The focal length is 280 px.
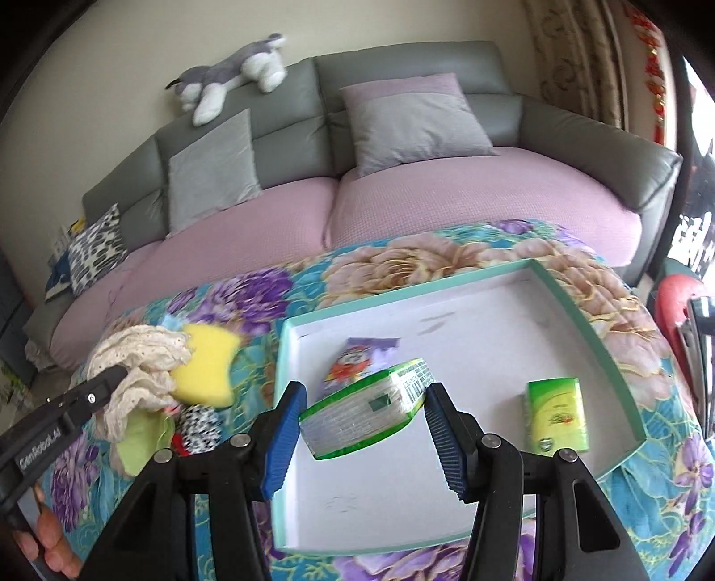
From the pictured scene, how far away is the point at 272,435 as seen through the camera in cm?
7.9

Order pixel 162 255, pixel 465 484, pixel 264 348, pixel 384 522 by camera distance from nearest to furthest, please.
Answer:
pixel 465 484 → pixel 384 522 → pixel 264 348 → pixel 162 255

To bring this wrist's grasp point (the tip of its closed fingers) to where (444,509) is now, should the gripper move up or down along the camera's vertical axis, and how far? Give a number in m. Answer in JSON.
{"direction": "down", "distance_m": 0.103}

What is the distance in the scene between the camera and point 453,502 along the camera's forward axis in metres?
0.158

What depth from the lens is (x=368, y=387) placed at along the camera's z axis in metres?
0.098

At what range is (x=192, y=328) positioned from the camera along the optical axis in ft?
0.899

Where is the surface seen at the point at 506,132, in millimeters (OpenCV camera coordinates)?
(527, -669, 736)

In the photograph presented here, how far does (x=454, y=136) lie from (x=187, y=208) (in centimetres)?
87.0

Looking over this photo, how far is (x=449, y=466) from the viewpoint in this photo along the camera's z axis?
0.078 meters

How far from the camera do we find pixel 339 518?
168 millimetres

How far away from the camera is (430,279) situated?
32.7 centimetres

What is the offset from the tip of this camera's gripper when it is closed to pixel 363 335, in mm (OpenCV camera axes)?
(0, -16, 156)

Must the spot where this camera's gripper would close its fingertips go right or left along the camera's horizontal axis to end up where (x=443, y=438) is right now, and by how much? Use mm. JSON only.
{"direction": "right", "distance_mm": 27}

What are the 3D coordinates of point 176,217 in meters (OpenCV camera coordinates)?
(-0.649, -0.342, 0.755)

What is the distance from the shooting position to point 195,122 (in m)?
0.714

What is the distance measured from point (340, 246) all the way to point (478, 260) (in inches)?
9.93

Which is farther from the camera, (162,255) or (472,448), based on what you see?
(162,255)

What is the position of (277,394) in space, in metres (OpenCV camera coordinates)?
(-0.075, 0.069, 0.227)

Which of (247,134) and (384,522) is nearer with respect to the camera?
(384,522)

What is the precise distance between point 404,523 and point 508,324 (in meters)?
0.205

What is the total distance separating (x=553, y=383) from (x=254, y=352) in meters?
0.310

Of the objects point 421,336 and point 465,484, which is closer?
point 465,484

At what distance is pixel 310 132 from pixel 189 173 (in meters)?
0.457

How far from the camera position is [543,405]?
16.4cm

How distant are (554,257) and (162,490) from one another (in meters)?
0.413

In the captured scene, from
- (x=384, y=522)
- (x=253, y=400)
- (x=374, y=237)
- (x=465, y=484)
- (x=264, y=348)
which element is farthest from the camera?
(x=374, y=237)

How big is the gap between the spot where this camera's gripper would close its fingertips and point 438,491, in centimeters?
11.3
